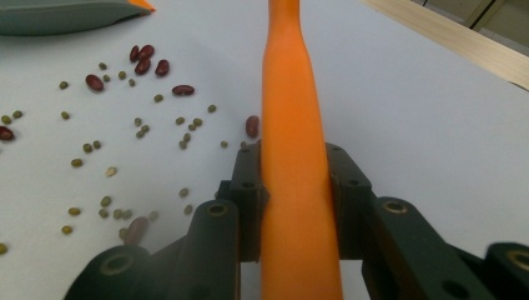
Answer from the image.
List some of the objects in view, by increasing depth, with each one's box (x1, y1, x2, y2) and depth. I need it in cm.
red kidney bean: [124, 216, 148, 245]; 13.7 cm
green mung bean: [100, 196, 112, 208]; 14.0 cm
red kidney bean: [246, 115, 260, 139]; 17.8 cm
red kidney bean: [86, 74, 104, 91]; 18.3 cm
red kidney bean: [172, 85, 195, 96]; 18.6 cm
red kidney bean: [135, 58, 151, 75]; 19.7 cm
red kidney bean: [155, 60, 170, 76]; 19.9 cm
red kidney bean: [130, 45, 140, 62]; 20.0 cm
red kidney bean: [138, 45, 155, 60]; 20.6 cm

